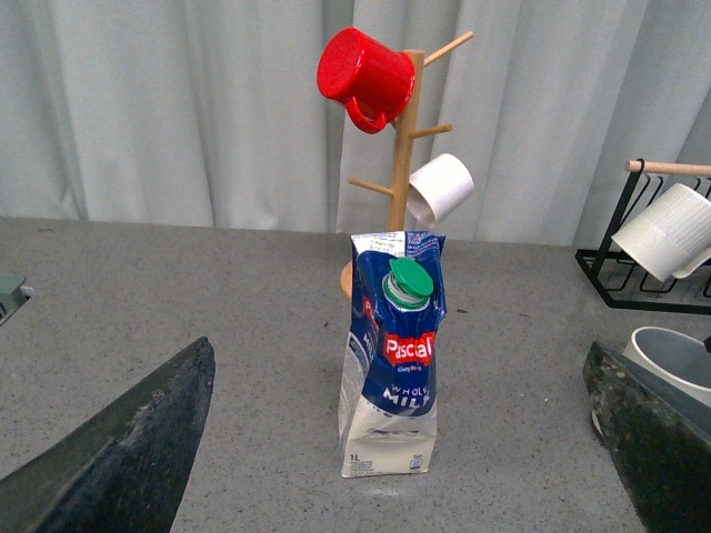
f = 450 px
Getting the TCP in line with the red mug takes 2 mm to the left and 22 mm up.
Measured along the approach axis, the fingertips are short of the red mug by 353 mm.
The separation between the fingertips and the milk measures 174 mm.
